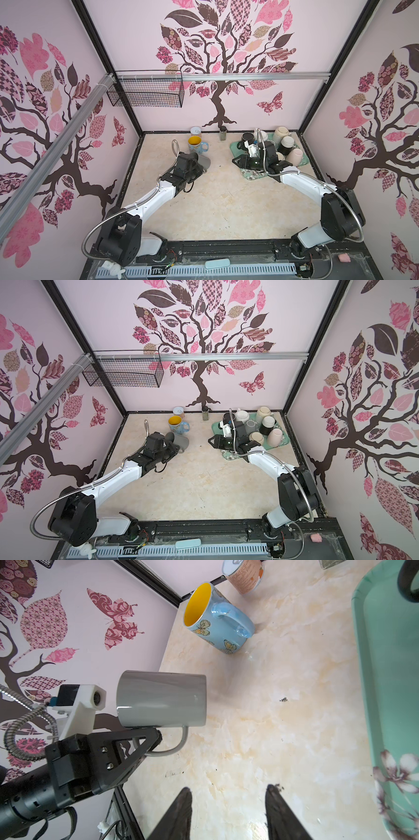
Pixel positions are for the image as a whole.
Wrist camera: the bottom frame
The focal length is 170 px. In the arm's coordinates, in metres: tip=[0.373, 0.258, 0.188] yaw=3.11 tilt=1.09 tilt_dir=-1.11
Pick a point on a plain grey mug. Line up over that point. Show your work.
Plain grey mug: pixel (162, 699)
Spot straight below the gripper: (317, 786)
Error right in the image ≈ -0.115 m
Error up in the image ≈ 0.095 m
Image right, in the arm's axes = (cos(yaw), sin(yaw)) = (cos(3.11), sin(3.11)) = (-1.000, 0.032)
Image up, in the arm's axes = (-sin(yaw), cos(yaw)) = (-0.032, -1.000)
Move = error right × image right + error up × image up = -0.115 × (-1.000, 0.032) + 0.095 × (-0.032, -1.000) = (0.112, -0.099) m
Goal = tip + move = (0.373, 0.258) + (0.112, -0.099) = (0.485, 0.159) m
Length of the move = √(0.112² + (-0.099)²) = 0.149 m
Already lined up (within 0.02 m)? 0.149 ≥ 0.02, so no
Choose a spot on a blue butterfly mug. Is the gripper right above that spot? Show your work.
Blue butterfly mug: pixel (217, 623)
Spot straight below the gripper: (317, 786)
Error right in the image ≈ -0.086 m
Error up in the image ≈ 0.247 m
Image right, in the arm's axes = (cos(yaw), sin(yaw)) = (cos(3.11), sin(3.11)) = (-1.000, 0.032)
Image up, in the arm's axes = (-sin(yaw), cos(yaw)) = (-0.032, -1.000)
Move = error right × image right + error up × image up = -0.086 × (-1.000, 0.032) + 0.247 × (-0.032, -1.000) = (0.078, -0.250) m
Goal = tip + move = (0.373, 0.258) + (0.078, -0.250) = (0.451, 0.008) m
Length of the move = √(0.078² + (-0.250)²) = 0.262 m
Lined up (within 0.02 m)? 0.262 ≥ 0.02, so no
